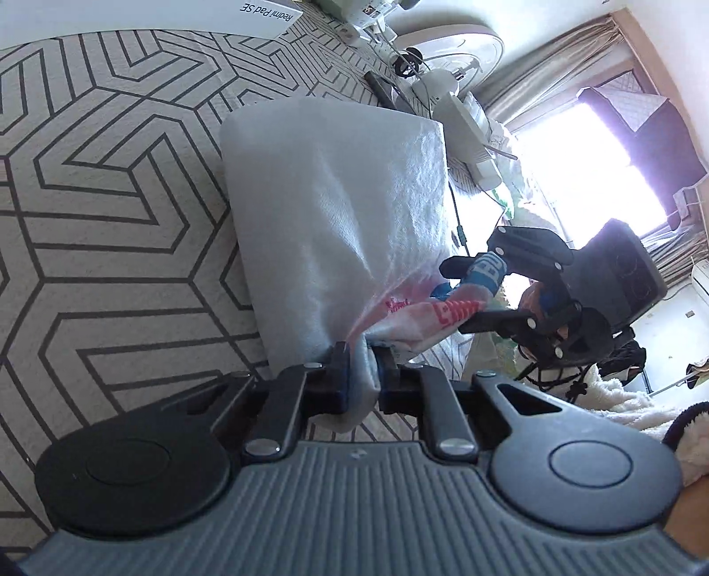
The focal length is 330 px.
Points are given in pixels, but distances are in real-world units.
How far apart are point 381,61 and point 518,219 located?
165.9 cm

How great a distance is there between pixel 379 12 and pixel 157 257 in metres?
0.562

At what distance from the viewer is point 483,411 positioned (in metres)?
0.080

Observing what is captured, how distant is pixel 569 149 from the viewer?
2.322 meters

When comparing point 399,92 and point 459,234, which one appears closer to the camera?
point 459,234

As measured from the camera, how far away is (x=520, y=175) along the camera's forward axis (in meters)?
1.878

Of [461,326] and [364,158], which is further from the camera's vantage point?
[461,326]

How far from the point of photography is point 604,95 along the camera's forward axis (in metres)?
1.866

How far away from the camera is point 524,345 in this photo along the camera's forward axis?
0.620ft

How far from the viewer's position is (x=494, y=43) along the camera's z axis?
4.081ft

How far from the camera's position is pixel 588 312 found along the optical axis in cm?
20.1

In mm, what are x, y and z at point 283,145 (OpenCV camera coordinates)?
(-32, -54, 129)

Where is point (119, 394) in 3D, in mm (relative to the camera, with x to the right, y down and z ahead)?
(-81, 41, 85)

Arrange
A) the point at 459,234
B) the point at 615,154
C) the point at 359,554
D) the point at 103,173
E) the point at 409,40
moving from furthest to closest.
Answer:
1. the point at 615,154
2. the point at 409,40
3. the point at 459,234
4. the point at 103,173
5. the point at 359,554

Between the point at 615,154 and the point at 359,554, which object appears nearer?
the point at 359,554

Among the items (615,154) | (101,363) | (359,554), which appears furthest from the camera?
(615,154)

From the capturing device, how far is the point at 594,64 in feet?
5.540

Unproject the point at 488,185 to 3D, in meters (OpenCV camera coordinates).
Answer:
(0.265, -0.179, 0.621)

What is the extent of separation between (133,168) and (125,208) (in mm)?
22

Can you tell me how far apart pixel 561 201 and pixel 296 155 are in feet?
10.004

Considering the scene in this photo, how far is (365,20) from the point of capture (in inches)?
17.59

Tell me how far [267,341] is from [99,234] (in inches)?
3.30

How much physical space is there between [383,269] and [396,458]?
0.350 ft
